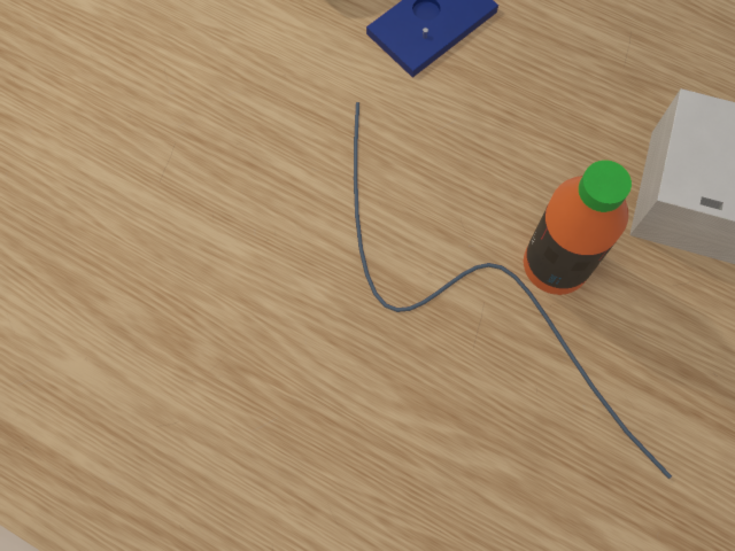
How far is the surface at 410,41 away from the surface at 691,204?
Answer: Roughly 27.3 centimeters
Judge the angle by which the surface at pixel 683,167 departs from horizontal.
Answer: Roughly 0 deg
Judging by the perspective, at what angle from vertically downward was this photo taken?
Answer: Roughly 20 deg
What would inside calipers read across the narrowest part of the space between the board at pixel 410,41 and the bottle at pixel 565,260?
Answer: Roughly 17.8 centimeters
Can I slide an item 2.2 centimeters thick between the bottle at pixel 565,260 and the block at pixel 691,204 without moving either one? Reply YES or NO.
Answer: YES
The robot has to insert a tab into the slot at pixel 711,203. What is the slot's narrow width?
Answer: Roughly 0.7 centimeters
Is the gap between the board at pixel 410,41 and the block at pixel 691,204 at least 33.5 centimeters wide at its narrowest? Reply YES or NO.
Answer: NO
